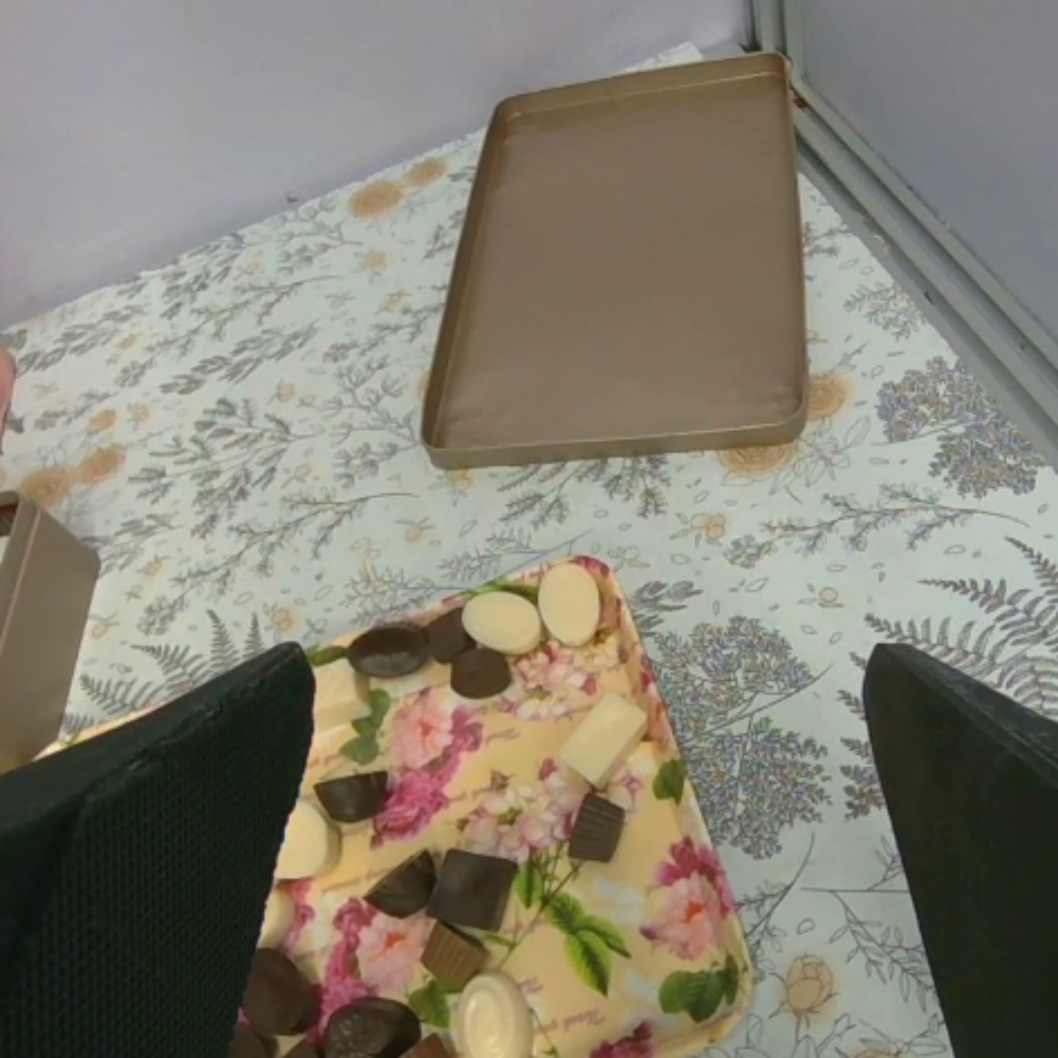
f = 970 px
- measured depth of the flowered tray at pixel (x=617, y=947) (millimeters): 363
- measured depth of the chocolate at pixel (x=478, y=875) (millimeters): 370
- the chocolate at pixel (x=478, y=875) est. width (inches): 1.1
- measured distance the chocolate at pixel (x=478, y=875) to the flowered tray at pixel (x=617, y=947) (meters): 0.059
